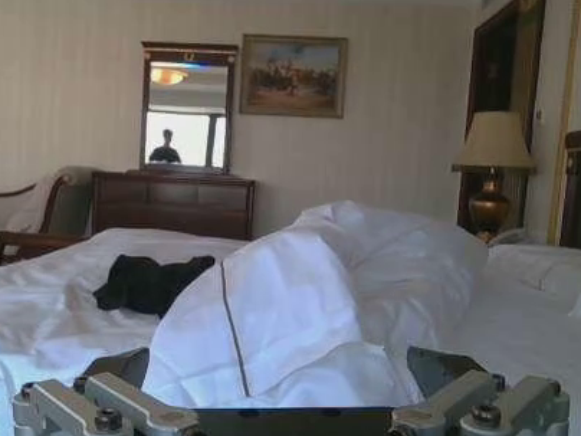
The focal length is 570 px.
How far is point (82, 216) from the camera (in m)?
4.191
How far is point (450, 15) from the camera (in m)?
4.155
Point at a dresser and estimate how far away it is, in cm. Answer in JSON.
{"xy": [193, 203], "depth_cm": 391.5}
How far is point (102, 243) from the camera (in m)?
2.048
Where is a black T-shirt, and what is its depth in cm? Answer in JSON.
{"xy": [164, 153], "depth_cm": 434.3}
